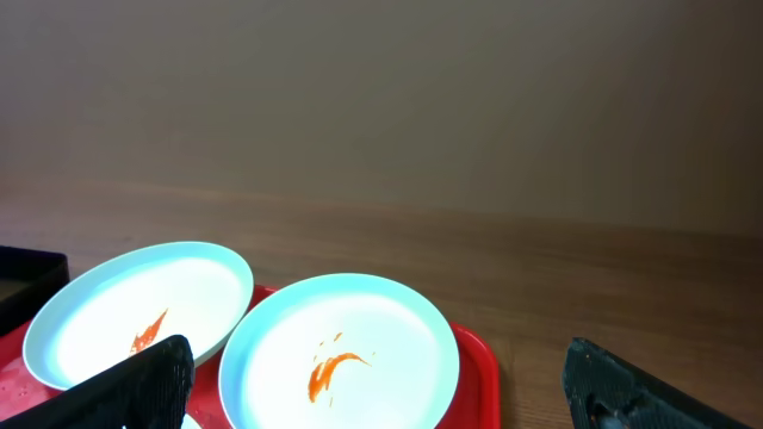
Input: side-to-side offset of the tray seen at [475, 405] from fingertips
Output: right: 7.3 cm
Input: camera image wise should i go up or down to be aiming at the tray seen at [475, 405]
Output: down
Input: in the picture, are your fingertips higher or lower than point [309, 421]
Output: higher
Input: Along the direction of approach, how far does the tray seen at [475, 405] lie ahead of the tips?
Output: 13.3 cm
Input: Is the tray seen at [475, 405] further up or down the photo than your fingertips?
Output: down
